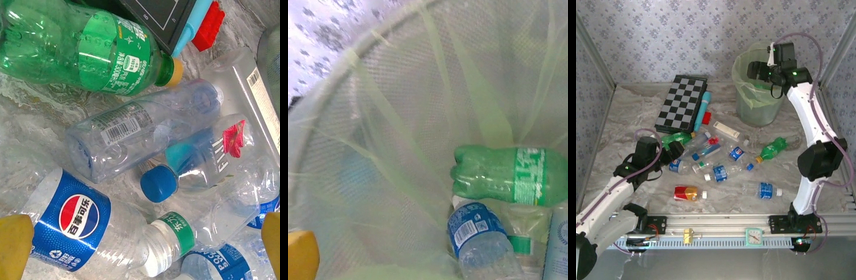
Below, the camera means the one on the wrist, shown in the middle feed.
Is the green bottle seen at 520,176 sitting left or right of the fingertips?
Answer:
Right.
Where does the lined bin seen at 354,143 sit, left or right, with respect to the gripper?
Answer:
Pretty sure it's left.
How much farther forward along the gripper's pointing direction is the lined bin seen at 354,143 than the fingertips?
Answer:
9.8 cm more.
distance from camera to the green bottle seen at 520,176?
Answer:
Around 28.0 cm.
